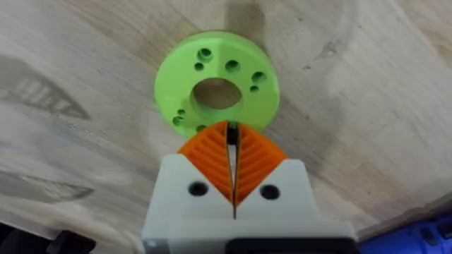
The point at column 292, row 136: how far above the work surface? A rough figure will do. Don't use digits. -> Zero centimetres.
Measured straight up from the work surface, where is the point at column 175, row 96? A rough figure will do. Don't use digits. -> Two centimetres.
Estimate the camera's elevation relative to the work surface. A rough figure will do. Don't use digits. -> Eighteen centimetres.
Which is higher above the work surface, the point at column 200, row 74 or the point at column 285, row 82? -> The point at column 200, row 74.
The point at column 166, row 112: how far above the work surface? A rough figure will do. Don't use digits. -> Two centimetres.
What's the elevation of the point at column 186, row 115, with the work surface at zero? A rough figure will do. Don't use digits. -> Two centimetres.
